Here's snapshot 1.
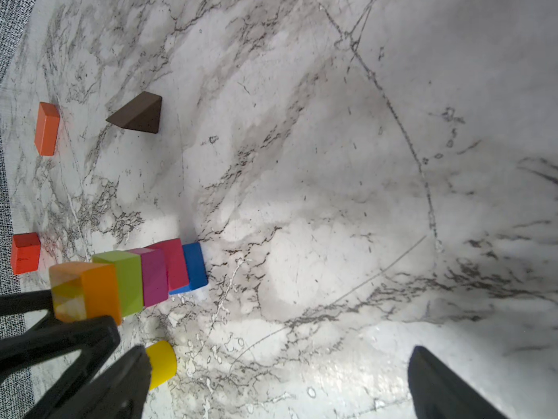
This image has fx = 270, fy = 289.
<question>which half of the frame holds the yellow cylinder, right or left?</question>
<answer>left</answer>
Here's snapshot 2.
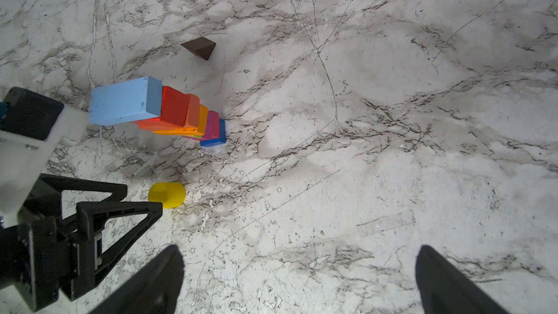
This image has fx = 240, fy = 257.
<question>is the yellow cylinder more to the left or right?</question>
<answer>left</answer>
